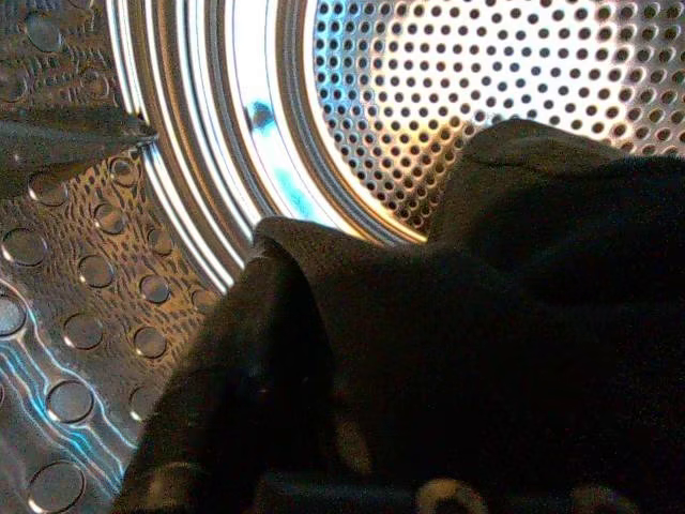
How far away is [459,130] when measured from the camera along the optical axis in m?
0.377

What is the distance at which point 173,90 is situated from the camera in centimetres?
37.5

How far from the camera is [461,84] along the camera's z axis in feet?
1.210

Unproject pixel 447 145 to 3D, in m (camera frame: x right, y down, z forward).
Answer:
(0.094, -0.096, 0.384)

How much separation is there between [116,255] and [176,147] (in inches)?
4.60

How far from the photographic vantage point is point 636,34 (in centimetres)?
32.3

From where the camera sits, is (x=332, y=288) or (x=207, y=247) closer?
(x=332, y=288)

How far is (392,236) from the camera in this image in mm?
413

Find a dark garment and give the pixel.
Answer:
[514, 322]

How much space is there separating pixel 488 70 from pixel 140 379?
350 millimetres

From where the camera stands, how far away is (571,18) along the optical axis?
0.331 m

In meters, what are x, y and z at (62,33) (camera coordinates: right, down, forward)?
(-0.209, -0.164, 0.322)

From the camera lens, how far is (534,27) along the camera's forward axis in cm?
34.0

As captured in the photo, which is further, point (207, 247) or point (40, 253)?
point (207, 247)

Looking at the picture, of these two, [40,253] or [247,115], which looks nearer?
[40,253]

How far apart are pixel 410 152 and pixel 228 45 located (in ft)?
0.612

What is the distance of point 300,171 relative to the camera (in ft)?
1.366

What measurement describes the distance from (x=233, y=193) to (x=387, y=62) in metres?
0.183
